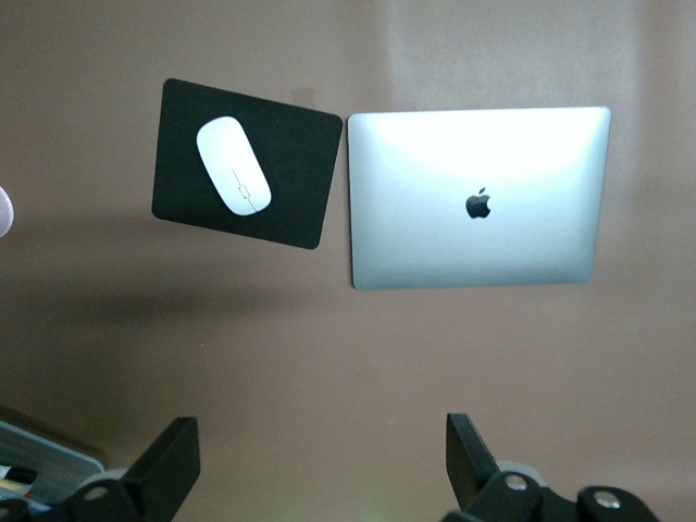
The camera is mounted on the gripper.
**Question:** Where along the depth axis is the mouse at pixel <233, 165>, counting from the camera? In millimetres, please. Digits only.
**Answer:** 473

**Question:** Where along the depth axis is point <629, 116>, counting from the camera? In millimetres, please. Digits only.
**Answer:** 485

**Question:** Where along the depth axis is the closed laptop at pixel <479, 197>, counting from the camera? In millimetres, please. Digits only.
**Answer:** 504

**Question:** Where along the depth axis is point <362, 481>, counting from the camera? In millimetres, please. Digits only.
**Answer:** 617

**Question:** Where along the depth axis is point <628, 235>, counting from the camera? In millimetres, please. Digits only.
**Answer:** 523

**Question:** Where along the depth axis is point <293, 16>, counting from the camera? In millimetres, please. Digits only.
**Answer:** 454

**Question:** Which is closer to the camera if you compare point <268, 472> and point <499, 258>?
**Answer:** point <499, 258>

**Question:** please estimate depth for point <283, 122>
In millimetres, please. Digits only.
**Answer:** 483

